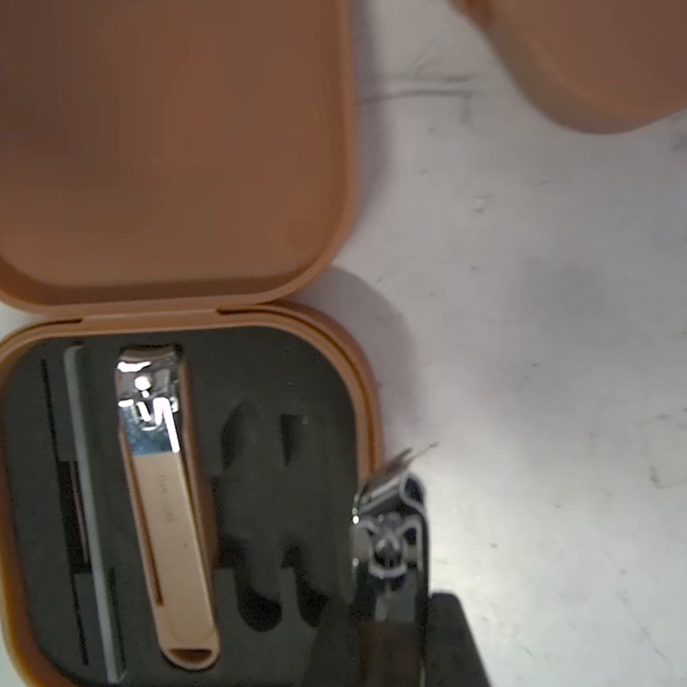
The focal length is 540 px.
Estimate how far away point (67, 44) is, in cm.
14.2
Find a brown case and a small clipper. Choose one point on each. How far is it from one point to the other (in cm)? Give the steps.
Brown case: pixel (147, 47), depth ≈ 14.0 cm
Small clipper: pixel (174, 523), depth ≈ 14.4 cm
Gap in the image plane ≈ 11.6 cm
Depth gap = 14.4 − 14.0 = 0.4 cm
Straight-line distance = √(gap in the image plane² + depth gap²) = √(11.6² + 0.4²) = 11.6 cm
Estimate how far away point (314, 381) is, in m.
0.140
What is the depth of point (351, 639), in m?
0.083
